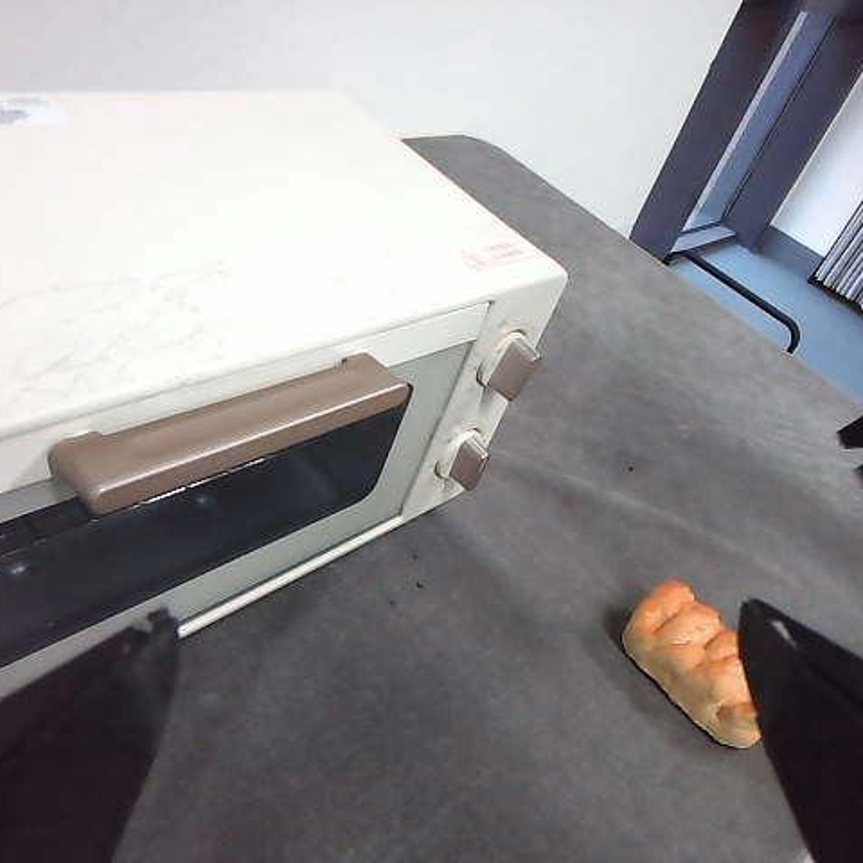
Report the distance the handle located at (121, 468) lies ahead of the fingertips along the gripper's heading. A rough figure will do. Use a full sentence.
Along the tool axis, the handle located at (121, 468) sits beyond the tool tip by 13 cm.

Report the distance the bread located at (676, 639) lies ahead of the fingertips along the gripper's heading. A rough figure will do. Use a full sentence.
Along the tool axis, the bread located at (676, 639) sits beyond the tool tip by 32 cm.

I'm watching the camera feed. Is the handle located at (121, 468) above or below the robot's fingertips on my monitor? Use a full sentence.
In the picture, the handle located at (121, 468) is above the robot's fingertips.

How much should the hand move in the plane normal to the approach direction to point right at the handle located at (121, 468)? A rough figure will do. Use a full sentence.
It's 11 cm to the left and 3 cm down in the gripper's frame.

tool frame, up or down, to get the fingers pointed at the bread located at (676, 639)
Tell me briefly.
Move down.

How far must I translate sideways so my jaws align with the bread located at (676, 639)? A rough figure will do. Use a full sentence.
To be in line with the bread located at (676, 639), the fingertips should slide 13 cm to the right.

